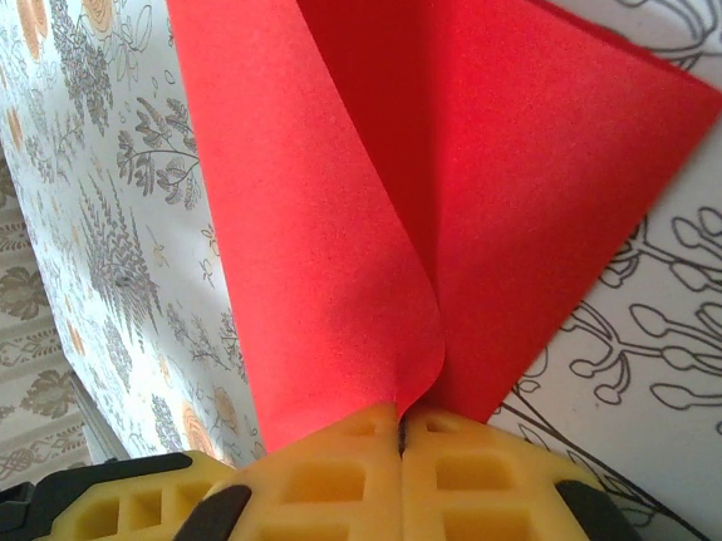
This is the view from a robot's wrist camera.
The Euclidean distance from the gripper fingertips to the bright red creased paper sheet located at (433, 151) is 2.1 in.
